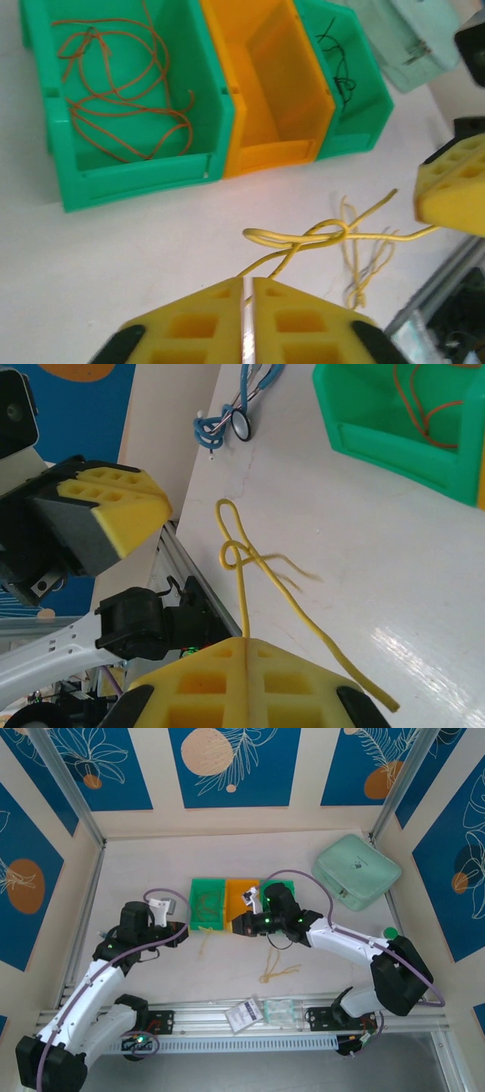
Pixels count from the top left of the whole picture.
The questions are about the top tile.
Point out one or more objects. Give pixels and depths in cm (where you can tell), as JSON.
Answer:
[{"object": "worktop", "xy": [151, 250], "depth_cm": 23.8}, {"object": "yellow cable", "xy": [292, 241]}]

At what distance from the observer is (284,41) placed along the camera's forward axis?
0.319 metres

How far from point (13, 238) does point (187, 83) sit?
170 millimetres

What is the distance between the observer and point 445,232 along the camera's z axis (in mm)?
503

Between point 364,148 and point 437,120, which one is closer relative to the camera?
point 364,148

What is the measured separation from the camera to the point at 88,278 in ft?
0.687

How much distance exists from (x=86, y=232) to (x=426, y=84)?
716mm

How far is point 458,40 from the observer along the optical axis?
0.171m

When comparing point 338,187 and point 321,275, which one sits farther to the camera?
point 338,187

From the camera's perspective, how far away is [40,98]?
22.7 centimetres

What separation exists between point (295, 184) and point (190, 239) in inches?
5.69

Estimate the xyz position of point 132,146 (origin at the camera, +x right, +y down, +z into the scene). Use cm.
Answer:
(-9.3, -2.9, 25.1)

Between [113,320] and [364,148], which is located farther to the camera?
[364,148]

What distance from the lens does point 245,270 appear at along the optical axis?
270 millimetres

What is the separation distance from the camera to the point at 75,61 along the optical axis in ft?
0.804

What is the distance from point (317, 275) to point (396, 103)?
38.8 cm

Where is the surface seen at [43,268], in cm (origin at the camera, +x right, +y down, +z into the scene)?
(-13.3, 5.8, 19.7)

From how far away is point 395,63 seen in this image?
0.515 metres
